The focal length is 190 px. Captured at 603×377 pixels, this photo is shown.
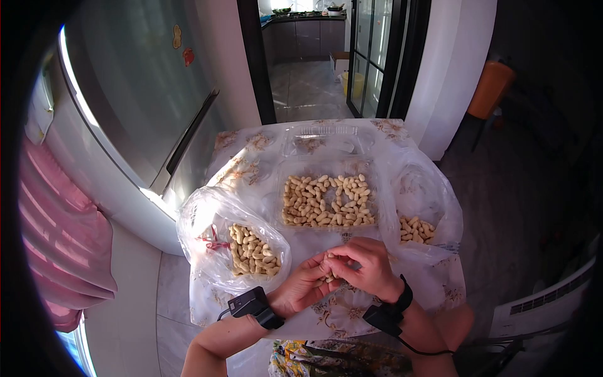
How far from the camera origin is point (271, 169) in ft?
1.64

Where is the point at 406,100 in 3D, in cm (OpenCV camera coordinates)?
(50.8, -45.5, 88.1)

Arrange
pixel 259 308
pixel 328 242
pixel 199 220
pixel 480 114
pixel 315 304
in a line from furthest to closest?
pixel 480 114, pixel 199 220, pixel 328 242, pixel 315 304, pixel 259 308

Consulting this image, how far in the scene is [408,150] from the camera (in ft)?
1.36

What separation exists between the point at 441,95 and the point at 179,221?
111.7 cm

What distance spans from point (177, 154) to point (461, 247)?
1.37m

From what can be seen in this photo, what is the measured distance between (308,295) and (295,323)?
3.21 inches

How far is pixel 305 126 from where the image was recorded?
0.57 meters

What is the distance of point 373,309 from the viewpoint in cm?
24.7

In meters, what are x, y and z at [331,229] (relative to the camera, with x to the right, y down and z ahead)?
(0.038, 0.088, 0.370)

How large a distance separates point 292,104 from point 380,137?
1.32 m

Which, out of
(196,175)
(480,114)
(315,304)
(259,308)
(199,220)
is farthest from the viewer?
(480,114)

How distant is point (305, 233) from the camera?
15.70 inches

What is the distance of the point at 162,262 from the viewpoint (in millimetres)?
841

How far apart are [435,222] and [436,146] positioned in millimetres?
840

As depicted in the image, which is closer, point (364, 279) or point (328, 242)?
point (364, 279)

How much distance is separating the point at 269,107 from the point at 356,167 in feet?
1.95

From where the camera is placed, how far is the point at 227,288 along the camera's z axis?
0.28 m

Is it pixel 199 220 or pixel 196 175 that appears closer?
pixel 199 220

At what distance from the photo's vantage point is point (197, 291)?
0.31 m

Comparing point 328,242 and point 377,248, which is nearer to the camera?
point 377,248

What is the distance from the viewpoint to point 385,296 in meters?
0.26

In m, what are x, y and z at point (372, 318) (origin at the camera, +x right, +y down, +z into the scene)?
(0.091, 0.204, 0.231)
